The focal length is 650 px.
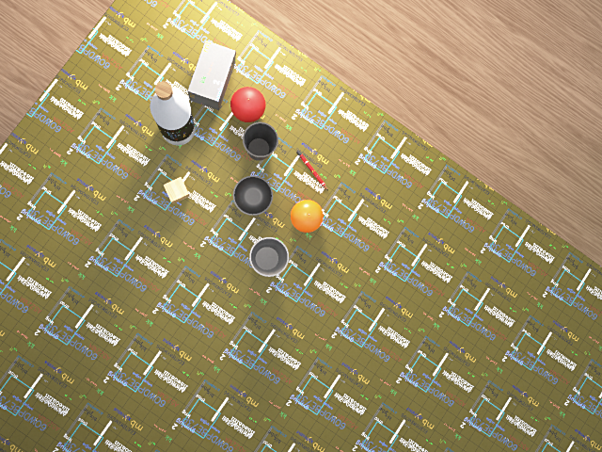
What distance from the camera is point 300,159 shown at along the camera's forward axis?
1.48 meters

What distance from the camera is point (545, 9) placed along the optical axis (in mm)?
2289

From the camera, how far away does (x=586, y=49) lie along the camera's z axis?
90.26 inches

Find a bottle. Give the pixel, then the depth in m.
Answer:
[172, 114], 1.244 m

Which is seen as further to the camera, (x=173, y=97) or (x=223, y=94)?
(x=223, y=94)

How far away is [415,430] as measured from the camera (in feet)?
4.78

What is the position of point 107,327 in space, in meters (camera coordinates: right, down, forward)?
(-0.416, 0.218, 1.409)

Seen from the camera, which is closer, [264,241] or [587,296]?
[264,241]

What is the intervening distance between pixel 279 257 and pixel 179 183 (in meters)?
0.27

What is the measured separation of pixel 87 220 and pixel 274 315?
0.46m

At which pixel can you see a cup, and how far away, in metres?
(260, 140), 1.472 metres

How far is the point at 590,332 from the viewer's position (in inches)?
59.72

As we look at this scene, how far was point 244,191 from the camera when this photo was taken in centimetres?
145.9

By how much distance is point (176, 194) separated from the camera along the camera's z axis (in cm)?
140.7

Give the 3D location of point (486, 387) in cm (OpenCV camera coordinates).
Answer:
(42.0, 36.5, 148.2)

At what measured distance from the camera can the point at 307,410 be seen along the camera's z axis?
4.715ft

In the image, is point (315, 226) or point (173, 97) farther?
point (315, 226)

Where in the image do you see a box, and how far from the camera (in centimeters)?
(212, 75), 140.3 centimeters

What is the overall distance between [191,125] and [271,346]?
0.51 m

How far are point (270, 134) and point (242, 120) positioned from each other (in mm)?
73
